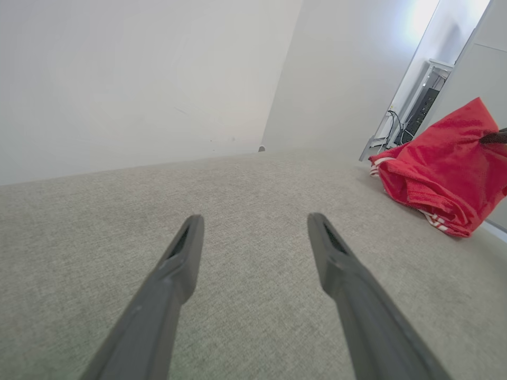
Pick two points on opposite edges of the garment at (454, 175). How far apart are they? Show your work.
Real span ≈ 15.2 cm
Edge pixels: (423, 133), (486, 217)
Span in pixels = √((486 − 423)² + (217 − 133)²) = 105 px
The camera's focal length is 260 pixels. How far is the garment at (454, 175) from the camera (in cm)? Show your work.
Depth = focal length × real span ÷ span in pixels = 260 × 15.2 ÷ 105 = 37.6 cm
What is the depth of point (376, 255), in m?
0.25
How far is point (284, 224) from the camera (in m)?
0.25
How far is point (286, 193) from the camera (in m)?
0.31
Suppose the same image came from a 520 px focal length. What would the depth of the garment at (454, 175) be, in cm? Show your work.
Depth = focal length × real span ÷ span in pixels = 520 × 15.2 ÷ 105 = 75.3 cm
